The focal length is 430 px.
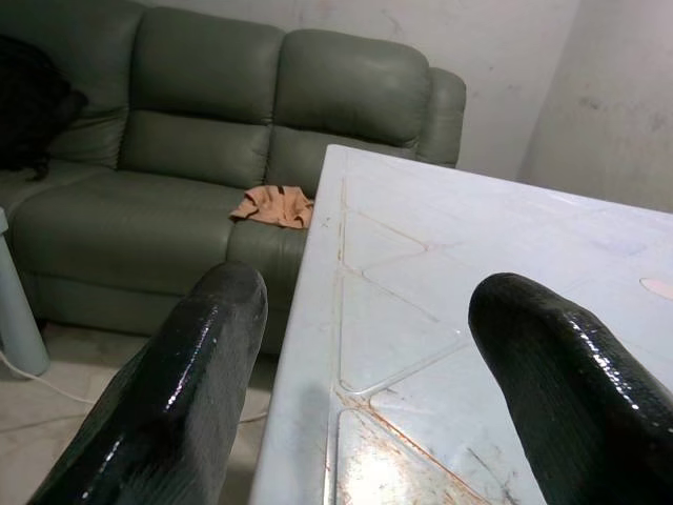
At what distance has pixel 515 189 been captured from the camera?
30.55 inches

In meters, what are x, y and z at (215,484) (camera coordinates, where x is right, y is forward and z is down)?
(-0.021, 0.072, 0.040)

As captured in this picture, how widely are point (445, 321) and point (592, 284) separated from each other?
218 mm

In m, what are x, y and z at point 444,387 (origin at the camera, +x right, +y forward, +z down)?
(0.063, 0.259, 0.083)

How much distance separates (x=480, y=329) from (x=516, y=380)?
19 millimetres

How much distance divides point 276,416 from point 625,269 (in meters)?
0.471

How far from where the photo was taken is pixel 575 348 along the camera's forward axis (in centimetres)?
6.9

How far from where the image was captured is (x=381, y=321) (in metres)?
0.313

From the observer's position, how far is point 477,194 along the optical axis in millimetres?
711

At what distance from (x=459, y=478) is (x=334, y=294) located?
0.165m

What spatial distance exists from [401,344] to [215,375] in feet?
0.776

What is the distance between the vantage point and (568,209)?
72.8cm

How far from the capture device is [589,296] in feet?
1.377

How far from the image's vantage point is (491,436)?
0.755 ft

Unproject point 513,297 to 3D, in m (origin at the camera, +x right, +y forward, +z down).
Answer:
(0.036, 0.089, 0.010)

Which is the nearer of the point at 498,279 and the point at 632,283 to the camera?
the point at 498,279

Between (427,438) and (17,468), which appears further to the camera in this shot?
(17,468)

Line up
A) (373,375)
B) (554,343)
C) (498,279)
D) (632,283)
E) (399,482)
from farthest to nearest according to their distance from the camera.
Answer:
(632,283), (373,375), (399,482), (498,279), (554,343)

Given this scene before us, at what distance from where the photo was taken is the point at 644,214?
79.0 centimetres

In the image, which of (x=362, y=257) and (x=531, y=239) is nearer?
(x=362, y=257)

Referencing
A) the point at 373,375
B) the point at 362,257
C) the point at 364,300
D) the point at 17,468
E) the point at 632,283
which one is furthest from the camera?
the point at 17,468

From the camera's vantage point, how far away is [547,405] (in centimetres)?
7.3

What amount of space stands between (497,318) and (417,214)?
47.2 cm
